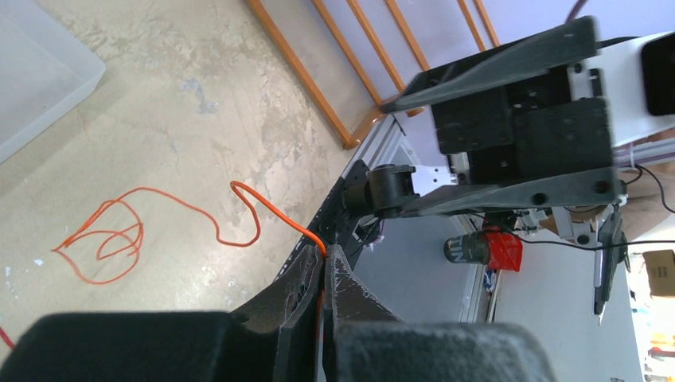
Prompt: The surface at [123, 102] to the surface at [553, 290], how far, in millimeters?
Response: 3014 millimeters.

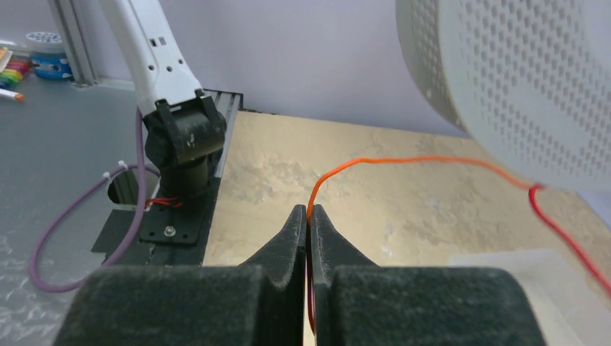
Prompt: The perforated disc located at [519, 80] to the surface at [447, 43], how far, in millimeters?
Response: 36 millimeters.

